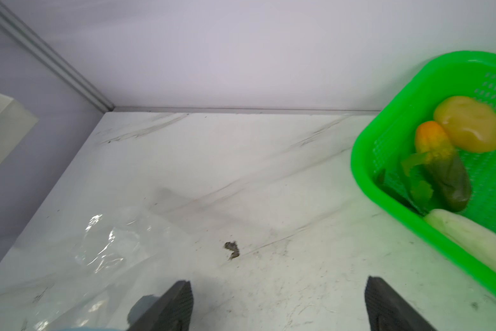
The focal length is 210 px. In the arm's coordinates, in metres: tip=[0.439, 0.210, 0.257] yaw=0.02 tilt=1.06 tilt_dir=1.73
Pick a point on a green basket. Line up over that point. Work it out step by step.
Green basket: at (364, 167)
Where the gripper would land: (317, 306)
Gap right in the picture ~ 0.083 m
Gap up in the picture ~ 0.139 m
Picture right, in the arm's axes = (cos(yaw), sin(yaw)) = (cos(0.02), sin(0.02)) = (1.000, 0.020)
Picture up, in the arm's axes = (-sin(yaw), cos(yaw)) = (-0.020, 1.000)
Move = gap right * picture right + gap up * picture up = 0.083 * (1.000, 0.020) + 0.139 * (-0.020, 1.000) = (0.080, 0.141) m
Goal = tip + move = (0.439, 0.210) + (0.080, 0.141) = (0.519, 0.351) m
Length of the move = sqrt(0.080**2 + 0.141**2) = 0.162 m
Lined up before the move (within 0.02 m)? 0.162 >= 0.02, so no
